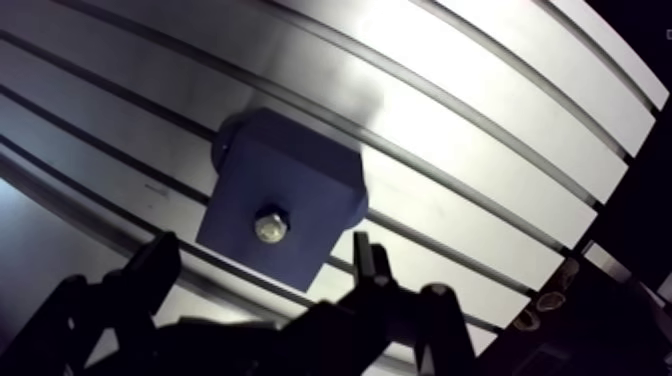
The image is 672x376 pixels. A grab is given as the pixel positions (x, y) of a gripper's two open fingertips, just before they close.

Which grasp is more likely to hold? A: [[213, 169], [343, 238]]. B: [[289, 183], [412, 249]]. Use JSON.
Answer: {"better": "A", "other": "finger_hits_object"}

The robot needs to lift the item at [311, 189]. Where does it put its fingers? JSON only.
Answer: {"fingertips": [[212, 171], [347, 235]]}

